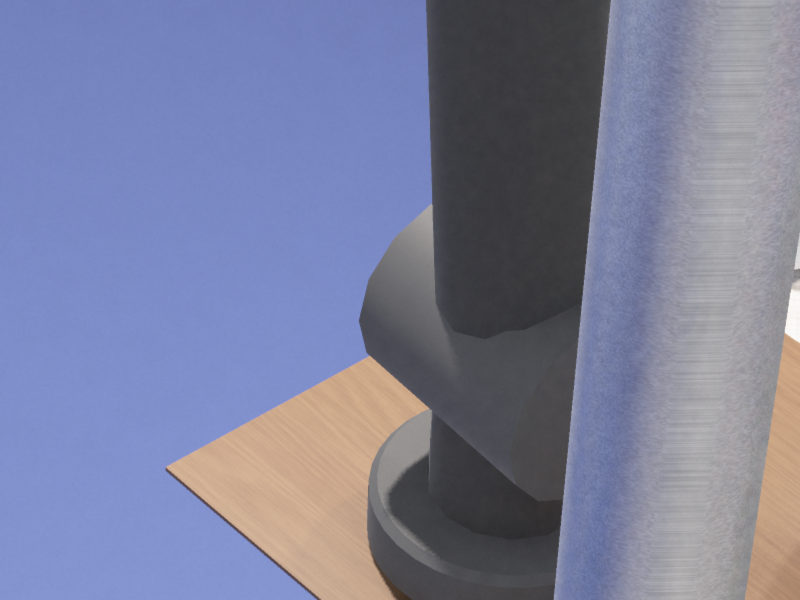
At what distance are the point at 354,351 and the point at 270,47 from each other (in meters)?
0.433

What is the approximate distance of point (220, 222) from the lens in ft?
8.842

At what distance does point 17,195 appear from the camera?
106.83 inches

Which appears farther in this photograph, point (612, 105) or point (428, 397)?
point (428, 397)

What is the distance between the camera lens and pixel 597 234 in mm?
918

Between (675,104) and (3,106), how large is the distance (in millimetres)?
1997

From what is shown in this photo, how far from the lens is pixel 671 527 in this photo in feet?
3.159

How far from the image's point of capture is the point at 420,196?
273.3 cm

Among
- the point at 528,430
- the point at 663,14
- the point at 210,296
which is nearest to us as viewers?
the point at 663,14

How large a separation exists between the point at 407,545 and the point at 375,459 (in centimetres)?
6.2

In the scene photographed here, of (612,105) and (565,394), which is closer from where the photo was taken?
(612,105)

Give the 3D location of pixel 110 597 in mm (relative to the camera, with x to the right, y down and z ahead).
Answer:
(-215, 221, 2345)

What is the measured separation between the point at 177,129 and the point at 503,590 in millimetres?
1389

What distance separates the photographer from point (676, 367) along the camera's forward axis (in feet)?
3.022

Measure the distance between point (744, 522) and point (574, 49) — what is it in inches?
14.24

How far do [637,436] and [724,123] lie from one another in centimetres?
12.0

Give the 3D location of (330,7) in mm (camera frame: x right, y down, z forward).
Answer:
(-65, -273, 2950)

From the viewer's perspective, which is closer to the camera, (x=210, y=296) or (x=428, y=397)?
(x=428, y=397)

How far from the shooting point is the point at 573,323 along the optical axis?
1.383 meters

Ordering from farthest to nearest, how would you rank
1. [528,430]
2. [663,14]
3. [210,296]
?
1. [210,296]
2. [528,430]
3. [663,14]

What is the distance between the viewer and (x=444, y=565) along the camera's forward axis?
1.462 m

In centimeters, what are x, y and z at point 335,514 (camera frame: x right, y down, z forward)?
(-3.1, 10.4, 153.4)

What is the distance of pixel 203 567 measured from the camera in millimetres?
2373
